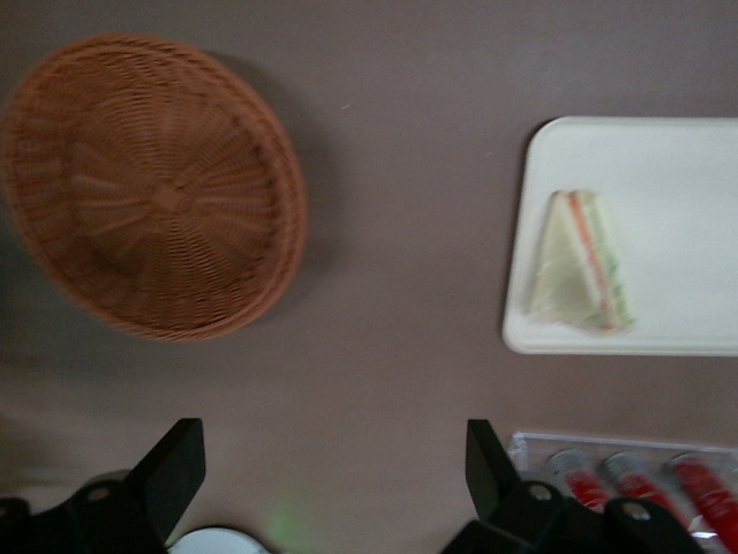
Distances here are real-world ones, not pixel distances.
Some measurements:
A straight line from point (261, 390) to point (325, 447) would be 123 mm long.
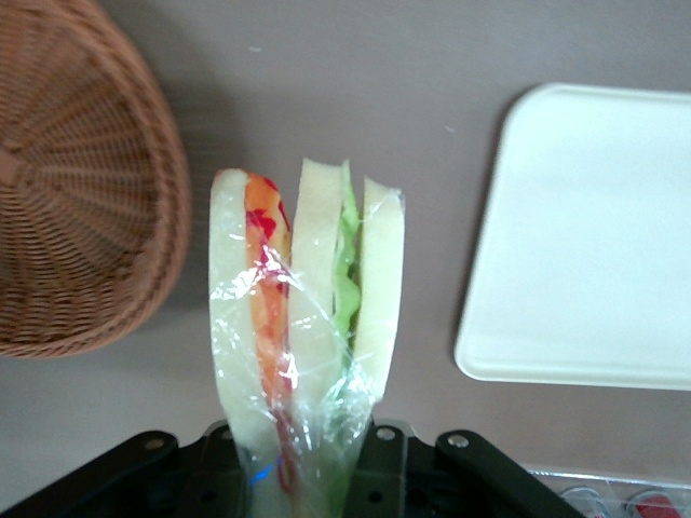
A straight line from point (404, 160) to point (341, 446) would be 250 mm long.
